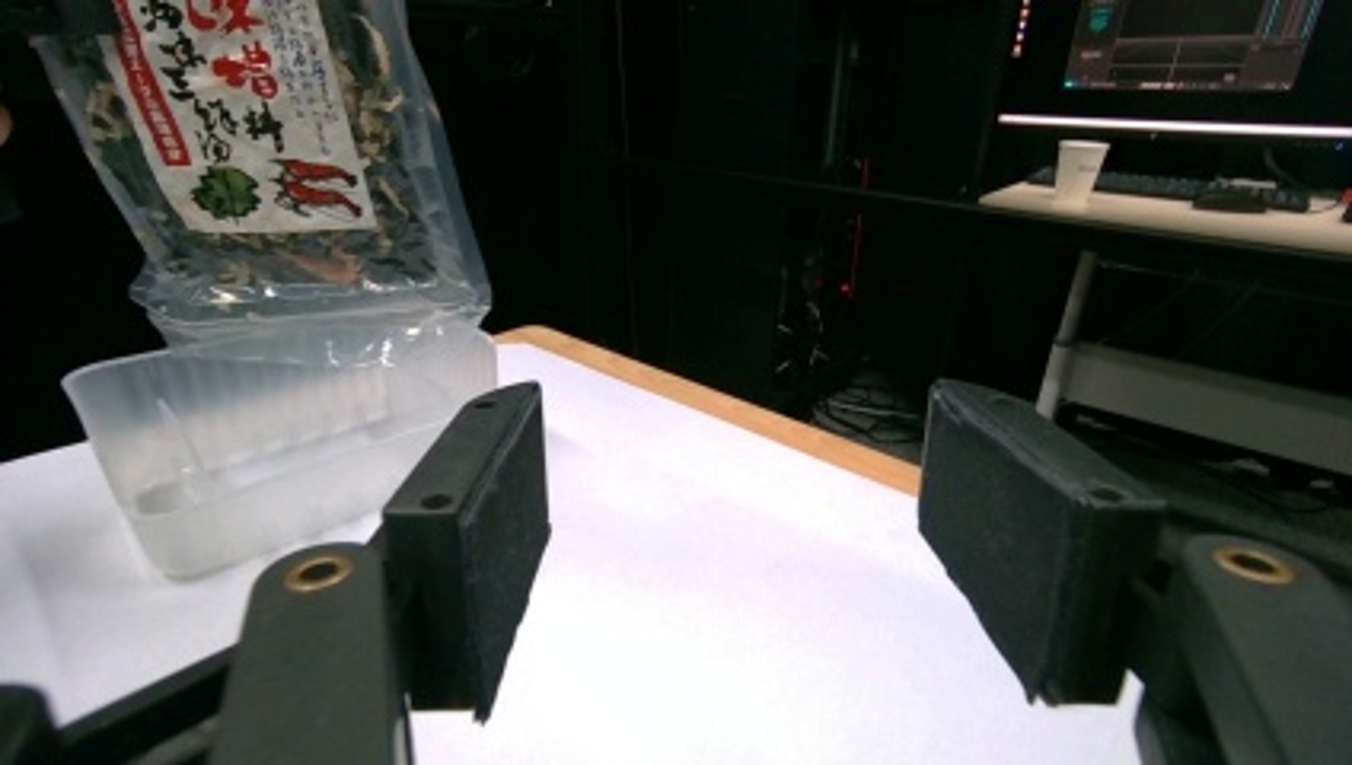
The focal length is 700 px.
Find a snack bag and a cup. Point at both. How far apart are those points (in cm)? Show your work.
Snack bag: pixel (250, 106), depth ~ 32.5 cm
Cup: pixel (1082, 154), depth ~ 117.8 cm
Gap across the image ~ 93.5 cm
Depth gap = 117.8 - 32.5 = 85.3 cm
Straight-line distance = sqrt(gap across the image**2 + depth gap**2) = sqrt(93.5**2 + 85.3**2) = 126.6 cm
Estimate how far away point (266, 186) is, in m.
0.348
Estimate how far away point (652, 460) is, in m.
0.519
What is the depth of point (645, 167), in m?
1.502
